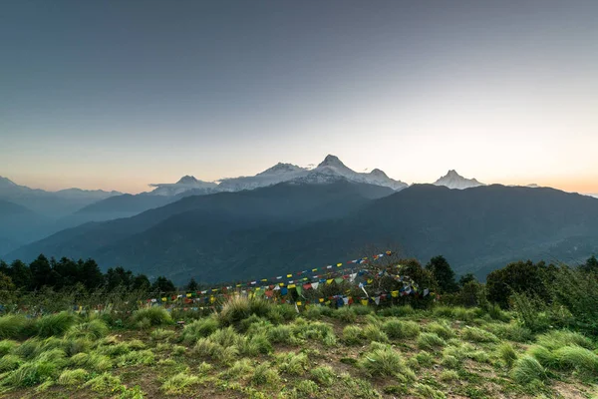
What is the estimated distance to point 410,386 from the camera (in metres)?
4.36

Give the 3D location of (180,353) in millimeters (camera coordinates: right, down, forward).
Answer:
(-2737, 3569, 5602)

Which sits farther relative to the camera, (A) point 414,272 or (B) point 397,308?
(A) point 414,272

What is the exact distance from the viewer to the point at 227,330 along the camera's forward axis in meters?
6.43

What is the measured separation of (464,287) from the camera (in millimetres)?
20781

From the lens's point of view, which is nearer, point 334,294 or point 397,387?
point 397,387

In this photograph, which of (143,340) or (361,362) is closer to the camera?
(361,362)

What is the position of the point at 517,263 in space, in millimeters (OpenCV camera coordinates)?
(23335, 6857, 25781)

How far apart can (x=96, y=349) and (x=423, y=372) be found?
7213mm

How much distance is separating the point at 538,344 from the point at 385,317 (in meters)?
4.09

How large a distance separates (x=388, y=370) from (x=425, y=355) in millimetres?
1380

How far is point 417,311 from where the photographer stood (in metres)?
9.97

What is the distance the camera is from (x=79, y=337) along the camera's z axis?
19.8 feet

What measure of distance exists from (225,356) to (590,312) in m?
9.89

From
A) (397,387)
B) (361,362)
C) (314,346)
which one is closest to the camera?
(397,387)

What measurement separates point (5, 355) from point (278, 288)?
912 centimetres

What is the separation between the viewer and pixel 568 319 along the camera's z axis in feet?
23.0

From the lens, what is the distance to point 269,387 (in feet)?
13.6

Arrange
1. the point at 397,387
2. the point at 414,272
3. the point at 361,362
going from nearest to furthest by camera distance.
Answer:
the point at 397,387 → the point at 361,362 → the point at 414,272

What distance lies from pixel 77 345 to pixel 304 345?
202 inches

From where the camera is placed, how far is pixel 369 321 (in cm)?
793

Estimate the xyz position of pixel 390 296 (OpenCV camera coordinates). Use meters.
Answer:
(4.27, 4.55, 11.31)

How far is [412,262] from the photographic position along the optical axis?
13742 mm
